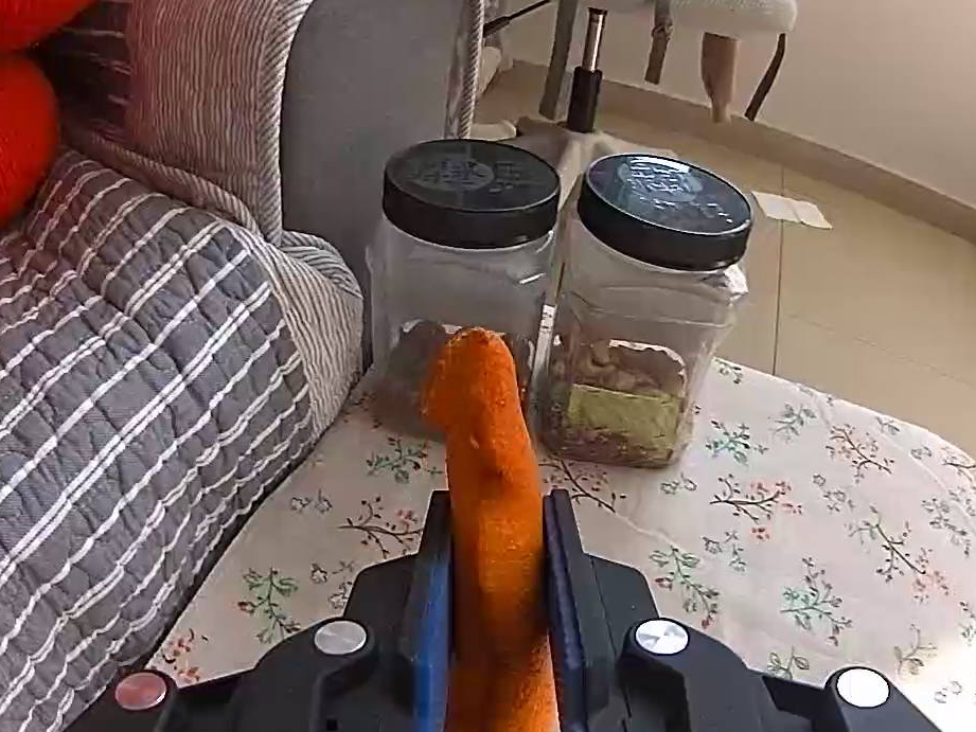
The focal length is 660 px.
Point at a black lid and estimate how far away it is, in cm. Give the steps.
Position in the image: (474, 195)
Edges: (384, 187), (558, 201)
Size in the image = √((558 - 384)² + (201 - 187)²) = 175 px
Physical size ≈ 8.8 cm
Distance from the camera = focal length × physical size / size in the image = 660 × 8.8 / 175 = 33.2 cm
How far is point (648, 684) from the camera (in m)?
0.07
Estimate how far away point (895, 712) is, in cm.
5.5
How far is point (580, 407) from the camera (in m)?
0.38
